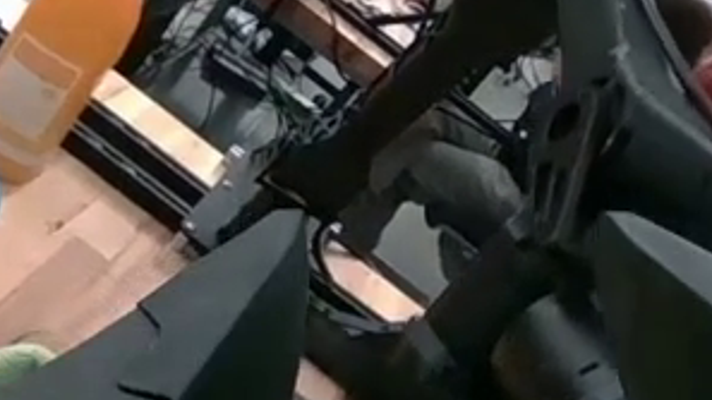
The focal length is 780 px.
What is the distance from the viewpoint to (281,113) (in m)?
2.605

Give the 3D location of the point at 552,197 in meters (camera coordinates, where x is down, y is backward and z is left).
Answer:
(-0.001, -0.286, -0.073)

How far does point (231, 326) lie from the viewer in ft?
0.236

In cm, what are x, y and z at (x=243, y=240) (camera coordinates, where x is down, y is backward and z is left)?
(0.5, -9.4, 1.3)

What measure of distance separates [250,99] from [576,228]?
8.220 feet

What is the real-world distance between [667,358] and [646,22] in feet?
1.082

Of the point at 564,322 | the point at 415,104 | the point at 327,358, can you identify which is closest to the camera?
the point at 564,322

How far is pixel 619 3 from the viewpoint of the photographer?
0.371 m

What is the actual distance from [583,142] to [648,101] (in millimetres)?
33

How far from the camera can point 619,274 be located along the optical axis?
0.096 meters

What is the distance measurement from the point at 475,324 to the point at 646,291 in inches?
8.87

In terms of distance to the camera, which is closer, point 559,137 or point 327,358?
point 559,137

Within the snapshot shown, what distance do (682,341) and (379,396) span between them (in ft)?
0.846

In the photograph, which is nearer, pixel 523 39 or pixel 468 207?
pixel 523 39

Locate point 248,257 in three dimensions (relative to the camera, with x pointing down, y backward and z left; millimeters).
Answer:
(6, -88, 12)

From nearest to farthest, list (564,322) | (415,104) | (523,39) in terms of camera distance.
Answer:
1. (564,322)
2. (523,39)
3. (415,104)

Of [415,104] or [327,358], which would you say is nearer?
[415,104]

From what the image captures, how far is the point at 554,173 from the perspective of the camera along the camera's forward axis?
293 millimetres

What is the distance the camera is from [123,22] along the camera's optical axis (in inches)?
23.24

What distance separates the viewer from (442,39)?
552 millimetres

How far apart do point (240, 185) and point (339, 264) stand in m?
0.142

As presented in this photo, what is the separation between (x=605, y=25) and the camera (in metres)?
0.349

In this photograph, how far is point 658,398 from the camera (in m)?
0.088
